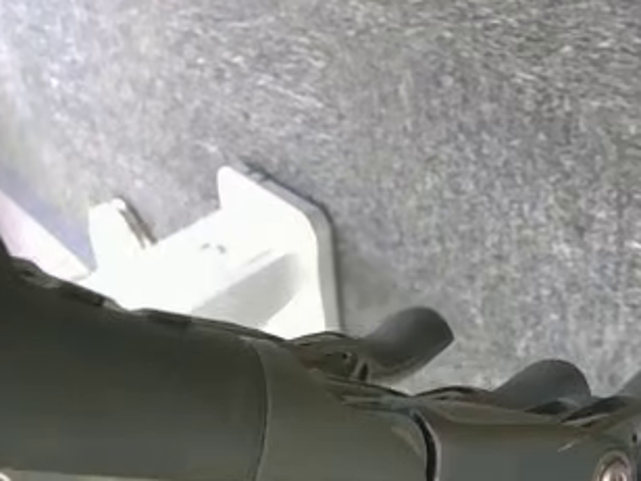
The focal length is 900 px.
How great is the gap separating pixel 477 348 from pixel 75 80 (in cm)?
130.5

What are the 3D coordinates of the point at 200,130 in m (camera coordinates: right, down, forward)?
(-0.199, -0.198, 1.662)

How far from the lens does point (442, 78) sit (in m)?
1.042

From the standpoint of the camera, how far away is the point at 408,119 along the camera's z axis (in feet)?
3.685

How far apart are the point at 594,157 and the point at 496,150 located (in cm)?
15.0

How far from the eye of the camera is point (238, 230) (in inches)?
58.11

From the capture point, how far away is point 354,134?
1241 mm

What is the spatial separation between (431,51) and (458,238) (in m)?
0.235

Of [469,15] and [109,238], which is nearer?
[469,15]

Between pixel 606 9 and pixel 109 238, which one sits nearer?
pixel 606 9

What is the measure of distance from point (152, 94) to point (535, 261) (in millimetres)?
1002

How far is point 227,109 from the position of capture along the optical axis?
1.541 meters

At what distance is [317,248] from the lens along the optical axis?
136.4cm

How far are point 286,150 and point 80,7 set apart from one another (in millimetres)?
767

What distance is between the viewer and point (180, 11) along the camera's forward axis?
157.0cm

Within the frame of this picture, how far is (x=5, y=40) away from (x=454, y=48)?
176.0cm

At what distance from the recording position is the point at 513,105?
95.1 centimetres

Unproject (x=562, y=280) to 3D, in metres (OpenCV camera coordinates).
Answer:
(0.269, 0.045, 0.975)

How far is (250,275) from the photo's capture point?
136.7 cm

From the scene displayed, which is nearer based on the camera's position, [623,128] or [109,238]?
[623,128]

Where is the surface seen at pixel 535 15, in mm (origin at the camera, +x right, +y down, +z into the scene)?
(217, -229, 878)
